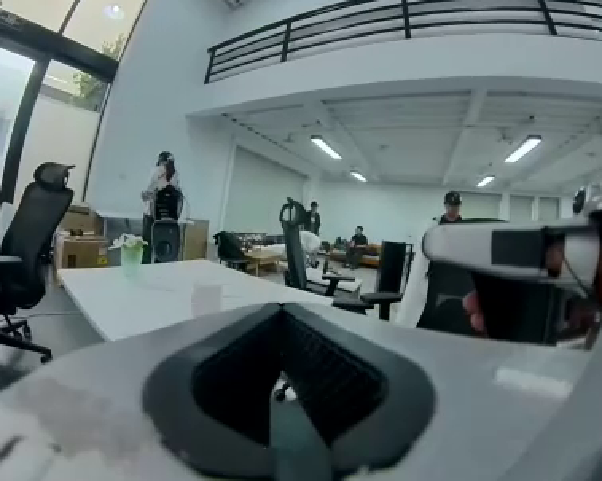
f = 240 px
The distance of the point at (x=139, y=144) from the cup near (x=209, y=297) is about 3.12 m.
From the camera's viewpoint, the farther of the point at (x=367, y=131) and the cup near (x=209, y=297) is the point at (x=367, y=131).
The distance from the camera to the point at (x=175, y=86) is 2.78 m.
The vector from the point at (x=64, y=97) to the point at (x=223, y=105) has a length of 2.10 m.
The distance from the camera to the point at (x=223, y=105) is 2.68 m.
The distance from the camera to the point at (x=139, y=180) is 2.77 m.
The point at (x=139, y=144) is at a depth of 2.62 m.
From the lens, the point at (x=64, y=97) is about 1.74 m away.
